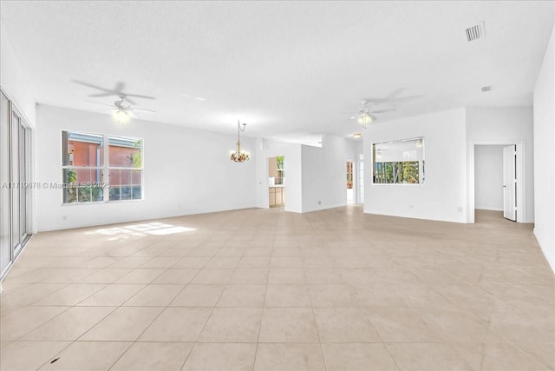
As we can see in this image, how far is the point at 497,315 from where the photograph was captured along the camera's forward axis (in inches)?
81.3

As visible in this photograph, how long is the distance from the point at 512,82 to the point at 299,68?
14.2ft

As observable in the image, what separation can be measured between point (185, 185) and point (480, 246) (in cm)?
802

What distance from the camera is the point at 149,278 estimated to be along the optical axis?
296 centimetres

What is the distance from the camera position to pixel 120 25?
2.96m

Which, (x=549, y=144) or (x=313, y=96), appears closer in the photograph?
(x=549, y=144)

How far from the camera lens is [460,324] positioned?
6.37ft

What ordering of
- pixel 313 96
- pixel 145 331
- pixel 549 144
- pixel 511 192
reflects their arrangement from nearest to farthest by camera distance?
pixel 145 331 → pixel 549 144 → pixel 313 96 → pixel 511 192

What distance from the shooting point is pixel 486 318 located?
2.02 metres

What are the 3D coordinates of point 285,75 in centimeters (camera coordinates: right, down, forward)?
(15, -197, 438)

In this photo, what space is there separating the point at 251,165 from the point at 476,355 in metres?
9.64

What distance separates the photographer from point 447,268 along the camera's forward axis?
320 centimetres

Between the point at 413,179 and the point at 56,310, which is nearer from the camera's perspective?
the point at 56,310

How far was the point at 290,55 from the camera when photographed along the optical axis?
12.1 feet

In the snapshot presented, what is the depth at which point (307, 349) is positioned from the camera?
5.50ft

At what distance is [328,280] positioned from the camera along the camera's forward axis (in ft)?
9.35

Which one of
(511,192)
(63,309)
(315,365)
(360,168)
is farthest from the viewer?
(360,168)

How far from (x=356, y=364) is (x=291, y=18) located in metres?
3.35

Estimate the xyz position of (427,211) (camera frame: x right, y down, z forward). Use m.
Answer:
(4.39, 0.76, 7.16)

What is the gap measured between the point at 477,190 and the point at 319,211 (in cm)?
568

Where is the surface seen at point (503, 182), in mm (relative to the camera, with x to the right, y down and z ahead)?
(6943, -80, 7547)

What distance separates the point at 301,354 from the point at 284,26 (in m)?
3.35

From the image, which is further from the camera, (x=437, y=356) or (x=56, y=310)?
(x=56, y=310)
